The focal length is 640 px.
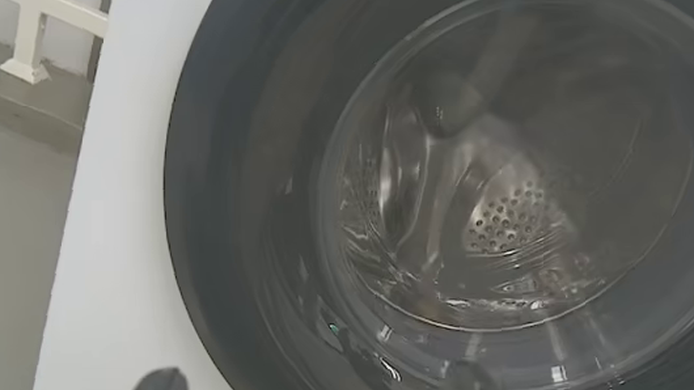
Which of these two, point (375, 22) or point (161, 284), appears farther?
point (161, 284)

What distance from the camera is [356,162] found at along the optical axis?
1.458 ft

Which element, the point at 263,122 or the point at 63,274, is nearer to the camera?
the point at 263,122

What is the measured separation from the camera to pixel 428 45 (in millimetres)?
400

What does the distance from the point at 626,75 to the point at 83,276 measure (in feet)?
1.266

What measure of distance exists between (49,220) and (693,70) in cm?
88.4

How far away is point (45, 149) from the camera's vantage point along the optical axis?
1176 mm

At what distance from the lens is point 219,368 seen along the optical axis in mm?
446

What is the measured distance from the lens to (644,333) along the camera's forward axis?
0.481 meters

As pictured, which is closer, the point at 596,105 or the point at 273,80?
the point at 273,80

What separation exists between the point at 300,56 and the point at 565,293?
286 millimetres

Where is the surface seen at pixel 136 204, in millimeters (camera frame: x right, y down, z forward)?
(-138, 7, 429)

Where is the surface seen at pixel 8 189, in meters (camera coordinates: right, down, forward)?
(-0.527, -0.008, 1.010)

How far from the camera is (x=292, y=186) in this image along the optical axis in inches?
16.37

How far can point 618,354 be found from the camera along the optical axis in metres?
0.488

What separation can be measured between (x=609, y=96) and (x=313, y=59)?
0.199 metres

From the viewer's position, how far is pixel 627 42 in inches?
15.94

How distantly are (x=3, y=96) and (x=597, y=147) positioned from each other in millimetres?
1031

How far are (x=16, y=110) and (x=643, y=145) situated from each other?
41.08 inches

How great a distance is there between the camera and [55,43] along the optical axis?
1.148 metres

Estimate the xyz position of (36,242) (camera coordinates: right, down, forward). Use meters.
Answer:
(-0.446, 0.070, 0.924)
